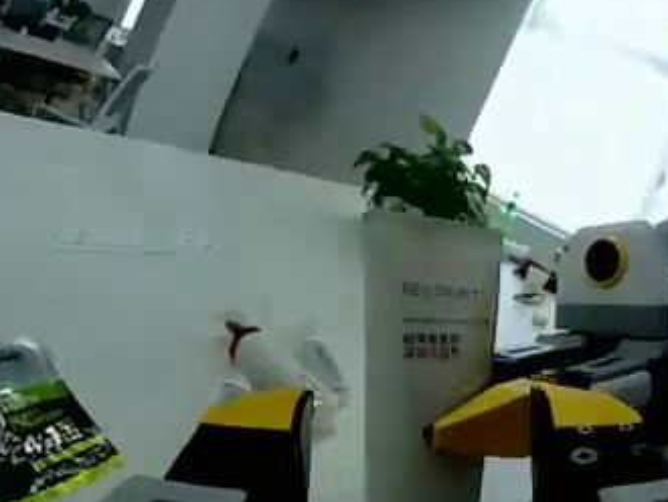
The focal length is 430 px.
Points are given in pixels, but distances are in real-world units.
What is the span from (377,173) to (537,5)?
2143 mm

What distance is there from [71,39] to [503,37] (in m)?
3.604

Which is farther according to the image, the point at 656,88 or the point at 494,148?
the point at 494,148

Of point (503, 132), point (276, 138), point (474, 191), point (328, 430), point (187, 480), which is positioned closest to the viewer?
point (187, 480)

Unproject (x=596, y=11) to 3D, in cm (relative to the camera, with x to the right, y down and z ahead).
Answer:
(161.5, -149.9, 200.7)

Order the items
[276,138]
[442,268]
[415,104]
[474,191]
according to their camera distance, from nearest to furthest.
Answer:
[442,268], [474,191], [415,104], [276,138]

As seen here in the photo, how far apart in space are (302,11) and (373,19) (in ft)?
2.790

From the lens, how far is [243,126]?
3.848 meters

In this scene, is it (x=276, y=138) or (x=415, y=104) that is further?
(x=276, y=138)

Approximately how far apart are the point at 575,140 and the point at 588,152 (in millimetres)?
108

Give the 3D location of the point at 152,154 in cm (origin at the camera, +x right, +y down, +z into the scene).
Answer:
(-48.5, -23.4, 103.8)

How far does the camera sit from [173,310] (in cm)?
50.1

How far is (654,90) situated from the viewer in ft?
5.991

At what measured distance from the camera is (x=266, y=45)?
373.2 centimetres

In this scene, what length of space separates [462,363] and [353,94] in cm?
322.8

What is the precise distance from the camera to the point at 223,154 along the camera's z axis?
4.012m

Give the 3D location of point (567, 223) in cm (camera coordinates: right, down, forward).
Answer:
(135.5, -13.5, 222.8)

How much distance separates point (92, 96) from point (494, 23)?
2.910 meters

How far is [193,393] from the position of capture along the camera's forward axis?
1.279 feet

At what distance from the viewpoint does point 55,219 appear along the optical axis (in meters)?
0.539

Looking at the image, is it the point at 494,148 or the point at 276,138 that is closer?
the point at 494,148

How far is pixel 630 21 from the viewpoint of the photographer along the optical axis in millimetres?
1868

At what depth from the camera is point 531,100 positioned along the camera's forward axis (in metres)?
2.335
